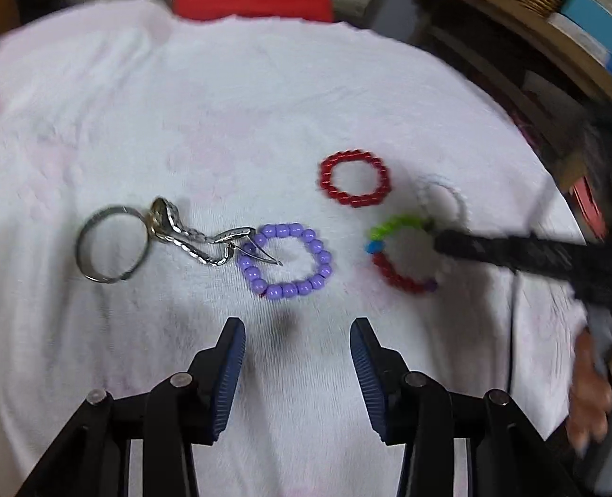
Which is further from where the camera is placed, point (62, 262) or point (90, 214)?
point (90, 214)

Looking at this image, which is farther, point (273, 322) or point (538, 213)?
point (538, 213)

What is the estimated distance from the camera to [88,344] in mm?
134

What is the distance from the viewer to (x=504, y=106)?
672 millimetres

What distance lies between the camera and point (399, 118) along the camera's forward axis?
1.010 ft

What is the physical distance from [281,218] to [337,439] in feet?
0.493

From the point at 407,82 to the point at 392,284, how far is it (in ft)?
1.161

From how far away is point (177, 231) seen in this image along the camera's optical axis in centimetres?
18.0

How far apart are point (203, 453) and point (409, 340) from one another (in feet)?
0.481

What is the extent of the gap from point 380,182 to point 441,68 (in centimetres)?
49.2

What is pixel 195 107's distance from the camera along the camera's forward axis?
0.249 meters

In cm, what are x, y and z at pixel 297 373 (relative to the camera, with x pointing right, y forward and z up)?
(-0.4, 15.7, -7.2)

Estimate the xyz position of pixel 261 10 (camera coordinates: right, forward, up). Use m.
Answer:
(-0.095, 0.494, 0.546)

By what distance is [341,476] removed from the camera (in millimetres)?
132

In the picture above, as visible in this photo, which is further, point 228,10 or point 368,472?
point 228,10

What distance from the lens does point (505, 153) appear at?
0.361 m

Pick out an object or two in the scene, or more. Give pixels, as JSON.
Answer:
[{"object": "metal keyring", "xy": [113, 243]}, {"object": "purple bead bracelet", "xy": [288, 261]}]

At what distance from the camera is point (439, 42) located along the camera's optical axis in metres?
0.780
